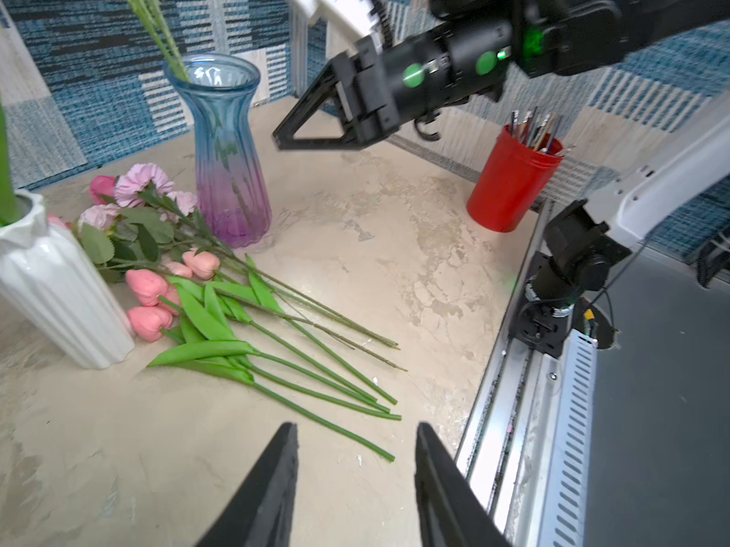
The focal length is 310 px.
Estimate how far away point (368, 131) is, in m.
0.258
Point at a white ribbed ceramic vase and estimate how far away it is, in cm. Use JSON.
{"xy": [33, 260], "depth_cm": 22.8}
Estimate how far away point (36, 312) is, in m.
0.251
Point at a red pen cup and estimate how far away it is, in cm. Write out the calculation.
Location: (517, 173)
Opposite edges: (485, 166), (539, 192)
Size in pixels = sqrt((539 - 485)^2 + (192 - 166)^2) = 60 px
True size ≈ 10.1 cm
Distance = focal length * true size / size in pixels = 310 * 10.1 / 60 = 52.2 cm
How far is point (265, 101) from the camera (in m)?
0.820
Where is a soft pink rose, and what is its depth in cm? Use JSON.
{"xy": [143, 173], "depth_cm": 40.4}
